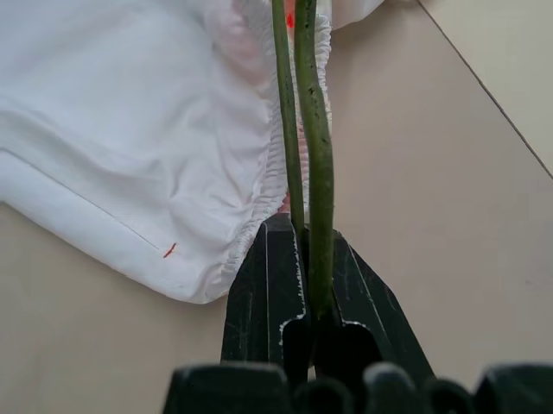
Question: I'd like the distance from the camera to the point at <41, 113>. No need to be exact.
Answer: That's 19 cm.

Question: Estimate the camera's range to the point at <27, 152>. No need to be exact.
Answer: The camera is 18 cm from the point at <27, 152>.

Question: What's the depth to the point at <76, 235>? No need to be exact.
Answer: Depth: 17 cm.

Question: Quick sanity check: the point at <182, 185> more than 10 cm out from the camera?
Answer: yes

